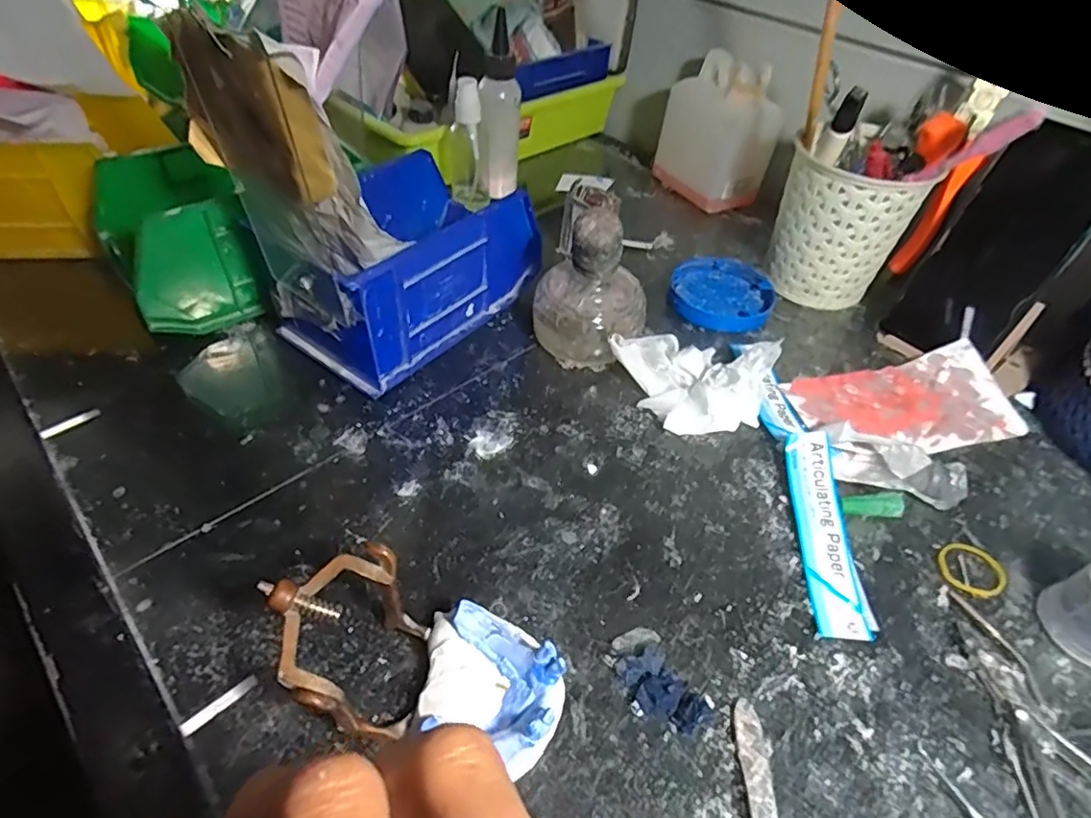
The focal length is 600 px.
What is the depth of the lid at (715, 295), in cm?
47.9
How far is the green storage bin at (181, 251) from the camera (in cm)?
41.1
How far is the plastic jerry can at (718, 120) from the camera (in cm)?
56.5
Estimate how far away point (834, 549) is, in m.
0.319
